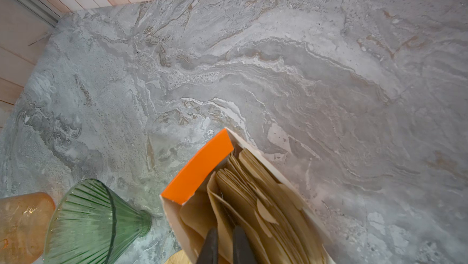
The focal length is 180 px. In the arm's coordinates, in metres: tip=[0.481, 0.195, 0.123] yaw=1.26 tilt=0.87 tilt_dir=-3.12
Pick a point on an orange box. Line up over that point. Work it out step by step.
Orange box: at (197, 170)
Going straight down, the gripper lands at: (227, 234)
Gap right in the picture ≈ -0.015 m
Gap up in the picture ≈ 0.033 m
Picture right, in the arm's axes = (cos(yaw), sin(yaw)) = (cos(1.26), sin(1.26)) = (0.306, 0.952)
Picture up, in the arm's axes = (-sin(yaw), cos(yaw)) = (-0.952, 0.306)
Move = gap right × picture right + gap up × picture up = -0.015 × (0.306, 0.952) + 0.033 × (-0.952, 0.306) = (-0.036, -0.004) m
New position = tip + move = (0.481, 0.195) + (-0.036, -0.004) = (0.445, 0.191) m
Length of the move = √((-0.036)² + (-0.004)²) = 0.036 m
Lined up to begin with (within 0.02 m)? 0.036 ≥ 0.02, so no
